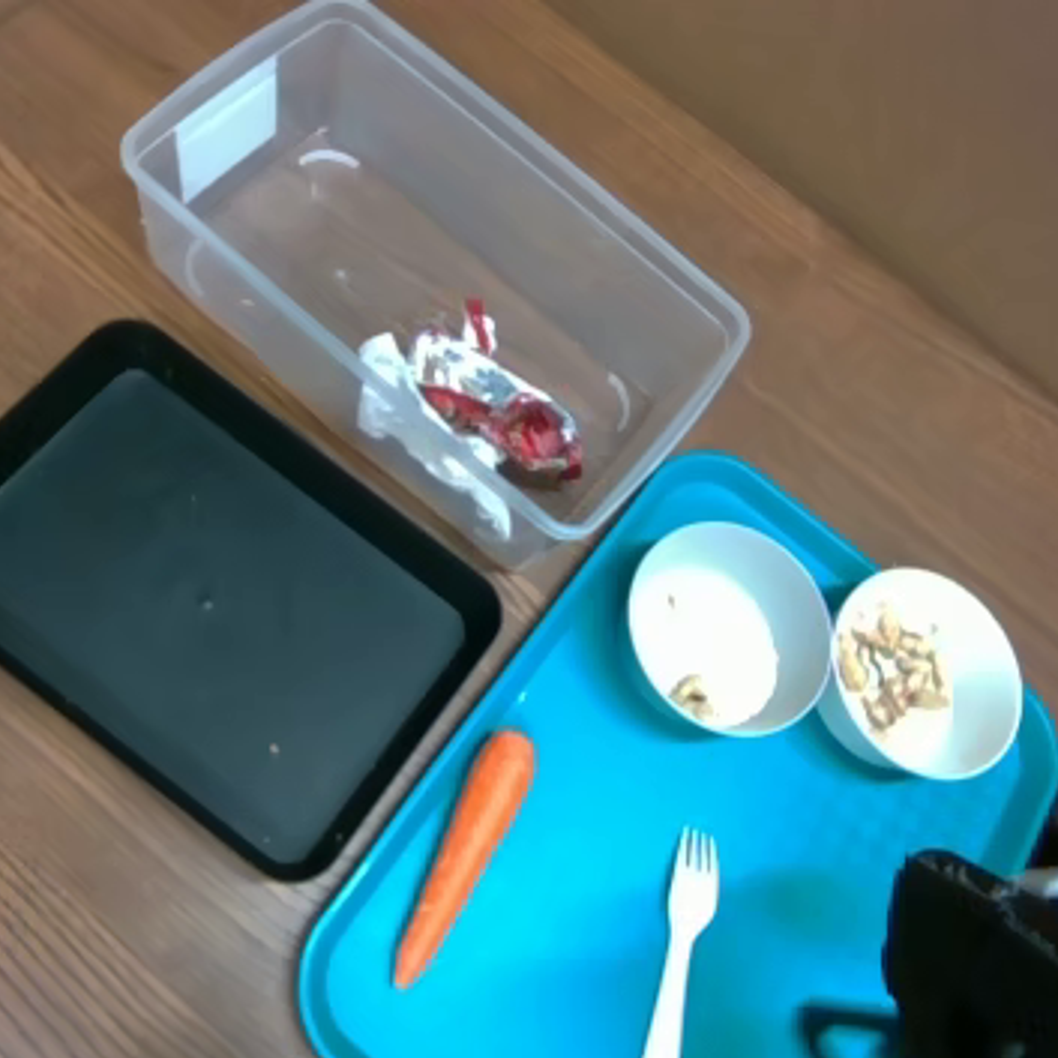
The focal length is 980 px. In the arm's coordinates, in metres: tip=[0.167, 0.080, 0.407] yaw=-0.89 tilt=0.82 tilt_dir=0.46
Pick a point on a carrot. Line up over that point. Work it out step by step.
Carrot: pixel (502, 768)
Where the gripper would land: (230, 887)
Gap right in the image ≈ 0.132 m
Gap up in the image ≈ 0.059 m
Image right, in the arm's axes = (cos(yaw), sin(yaw)) = (cos(-0.89), sin(-0.89)) = (0.629, -0.777)
Image up, in the arm's axes = (-sin(yaw), cos(yaw)) = (0.777, 0.629)
Move = gap right · image right + gap up · image up = 0.132 · (0.629, -0.777) + 0.059 · (0.777, 0.629) = (0.129, -0.065) m
Target = tip + move = (0.167, 0.080) + (0.129, -0.065) = (0.296, 0.015) m
Length of the move = √(0.129² + (-0.065)²) = 0.144 m
Already lined up (within 0.02 m)? 0.144 ≥ 0.02, so no
